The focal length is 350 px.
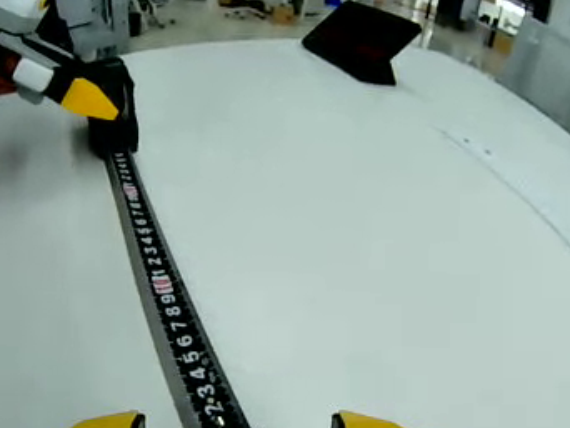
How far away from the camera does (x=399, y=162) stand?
0.357 meters

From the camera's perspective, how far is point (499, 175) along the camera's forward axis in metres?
0.385

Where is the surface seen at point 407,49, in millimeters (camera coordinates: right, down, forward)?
(321, -419, 793)

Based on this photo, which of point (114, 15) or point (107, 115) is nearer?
point (107, 115)

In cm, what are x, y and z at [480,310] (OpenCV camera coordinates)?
(15.0, 6.9, 23.1)

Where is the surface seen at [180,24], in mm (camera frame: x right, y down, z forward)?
(-1121, -2220, 3527)

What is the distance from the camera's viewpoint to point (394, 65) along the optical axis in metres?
0.638

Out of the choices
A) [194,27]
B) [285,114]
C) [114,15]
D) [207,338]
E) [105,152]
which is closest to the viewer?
[207,338]

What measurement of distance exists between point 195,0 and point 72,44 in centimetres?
435.9

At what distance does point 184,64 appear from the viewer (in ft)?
1.681

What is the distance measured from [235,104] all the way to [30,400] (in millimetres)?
369

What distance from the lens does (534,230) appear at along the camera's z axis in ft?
1.042

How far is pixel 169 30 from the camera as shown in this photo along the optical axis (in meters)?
3.317

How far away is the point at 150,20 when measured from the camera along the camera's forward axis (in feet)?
11.696

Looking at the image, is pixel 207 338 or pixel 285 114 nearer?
pixel 207 338

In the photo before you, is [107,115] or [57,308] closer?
[57,308]

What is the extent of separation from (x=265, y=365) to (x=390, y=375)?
75 mm

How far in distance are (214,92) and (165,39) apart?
3.275 meters

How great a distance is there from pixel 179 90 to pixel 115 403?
0.389 metres

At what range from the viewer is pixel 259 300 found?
0.698 ft

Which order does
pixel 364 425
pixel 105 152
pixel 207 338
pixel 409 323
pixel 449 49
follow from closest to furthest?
pixel 364 425 → pixel 207 338 → pixel 409 323 → pixel 105 152 → pixel 449 49

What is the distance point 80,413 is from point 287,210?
20.3 cm

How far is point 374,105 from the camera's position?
0.460 meters
